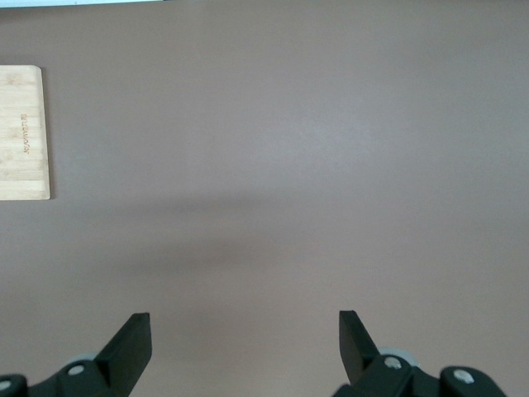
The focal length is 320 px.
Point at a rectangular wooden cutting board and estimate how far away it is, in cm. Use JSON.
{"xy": [25, 177], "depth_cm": 58.3}
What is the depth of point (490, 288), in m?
0.610
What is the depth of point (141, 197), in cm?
59.8
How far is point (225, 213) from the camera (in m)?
0.600
